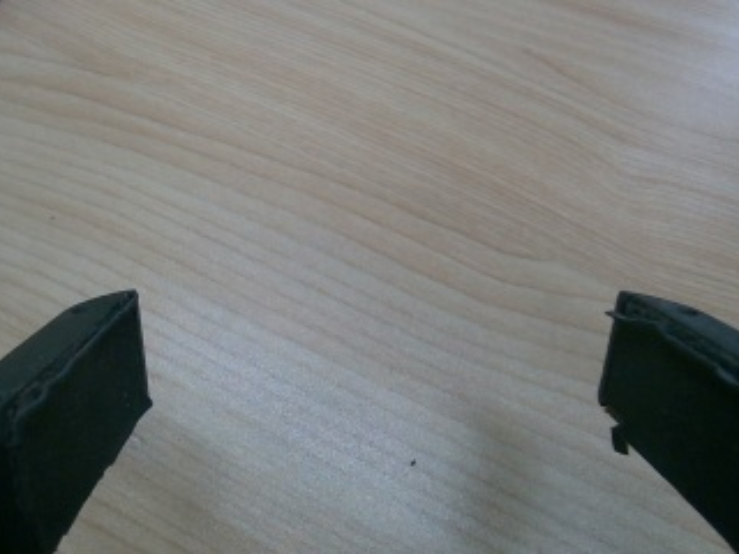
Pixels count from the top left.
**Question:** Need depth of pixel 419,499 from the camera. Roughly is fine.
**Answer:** 5 inches.

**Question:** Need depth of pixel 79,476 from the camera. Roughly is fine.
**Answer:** 3 inches.

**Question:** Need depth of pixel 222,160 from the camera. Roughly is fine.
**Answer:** 6 inches.

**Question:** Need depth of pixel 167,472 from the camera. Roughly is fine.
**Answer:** 4 inches.

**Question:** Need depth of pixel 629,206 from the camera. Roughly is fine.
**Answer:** 7 inches.

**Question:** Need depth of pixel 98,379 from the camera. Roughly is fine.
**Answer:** 3 inches.

